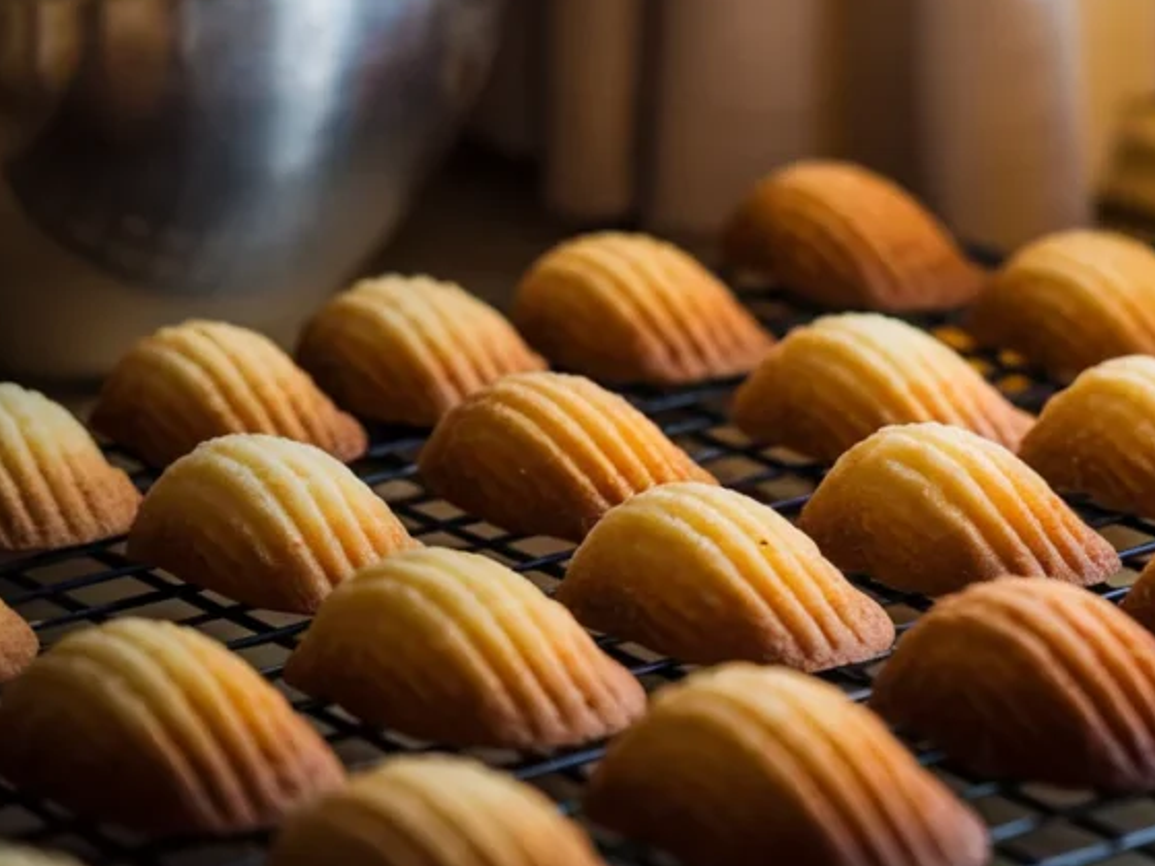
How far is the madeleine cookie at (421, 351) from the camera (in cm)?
111.3
